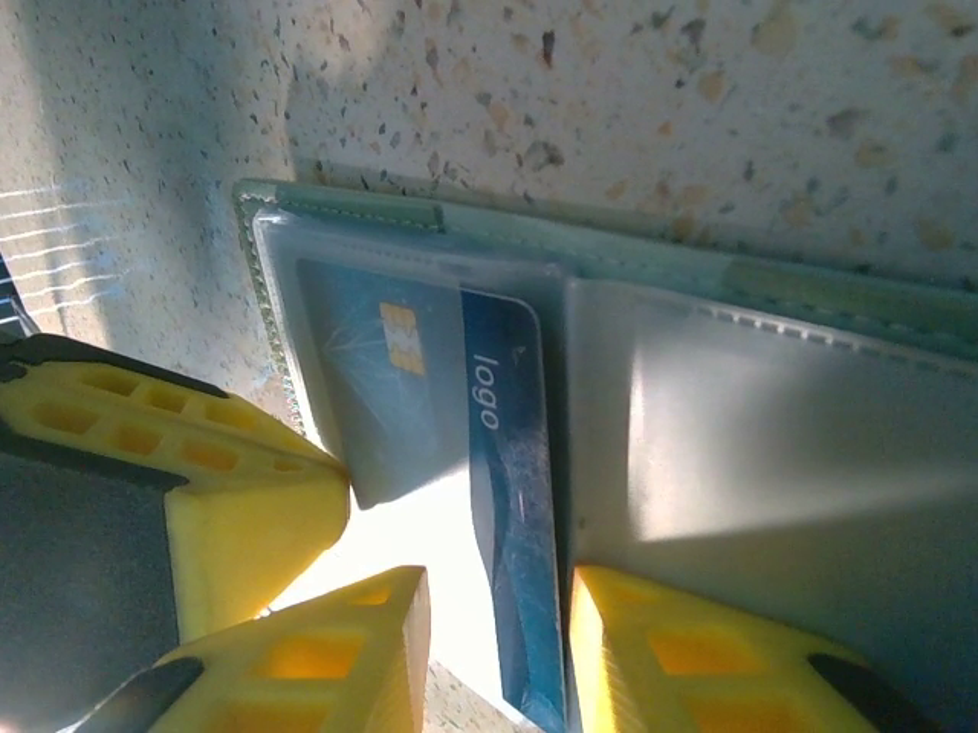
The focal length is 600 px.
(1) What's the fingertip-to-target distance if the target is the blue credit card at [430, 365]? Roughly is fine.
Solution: 4 cm
